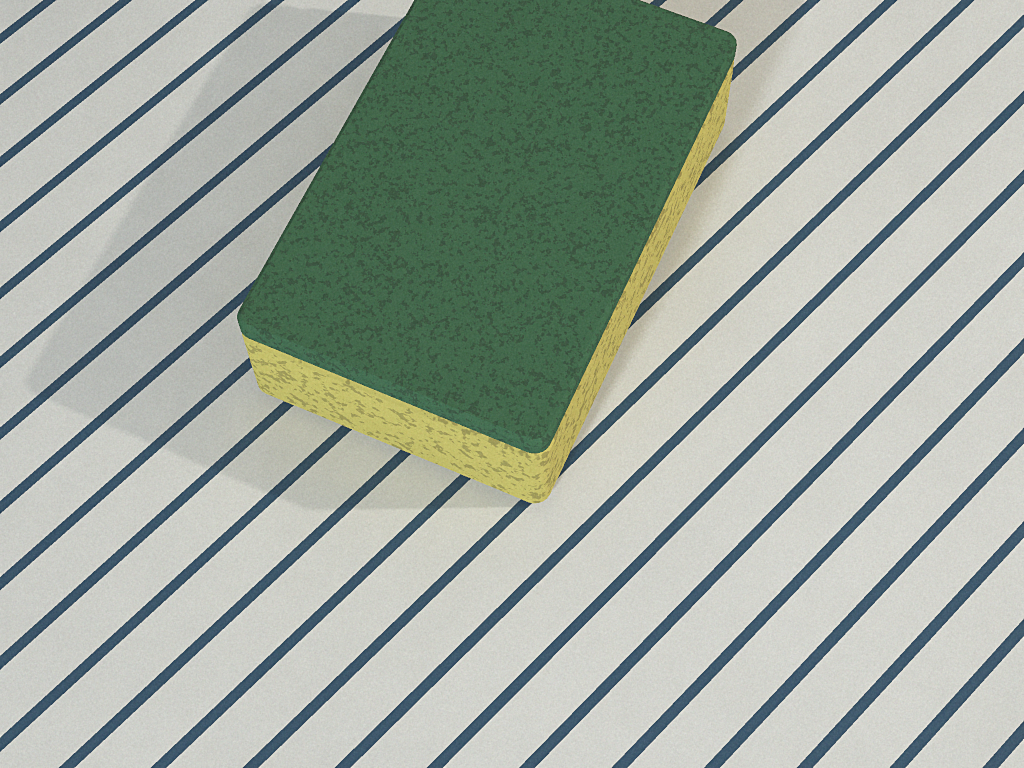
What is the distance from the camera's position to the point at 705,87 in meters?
0.423

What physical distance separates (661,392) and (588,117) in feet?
0.205

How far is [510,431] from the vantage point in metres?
0.390

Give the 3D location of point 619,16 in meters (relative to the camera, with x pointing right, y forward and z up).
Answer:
(0.024, 0.431, 0.081)

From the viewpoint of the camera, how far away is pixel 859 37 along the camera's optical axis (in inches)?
18.48

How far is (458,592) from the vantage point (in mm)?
412

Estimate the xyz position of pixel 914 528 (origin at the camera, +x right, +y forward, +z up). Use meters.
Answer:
(0.086, 0.417, -0.031)

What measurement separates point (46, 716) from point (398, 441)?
0.304 feet

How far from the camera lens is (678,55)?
0.427m

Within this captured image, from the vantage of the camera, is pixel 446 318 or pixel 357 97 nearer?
pixel 446 318

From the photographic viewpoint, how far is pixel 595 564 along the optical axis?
1.360ft

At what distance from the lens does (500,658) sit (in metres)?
0.406

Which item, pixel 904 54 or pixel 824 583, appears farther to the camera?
pixel 904 54

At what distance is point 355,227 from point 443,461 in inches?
2.10

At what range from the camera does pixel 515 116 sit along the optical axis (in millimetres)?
421

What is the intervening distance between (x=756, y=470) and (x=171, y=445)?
128mm

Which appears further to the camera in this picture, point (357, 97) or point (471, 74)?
point (357, 97)
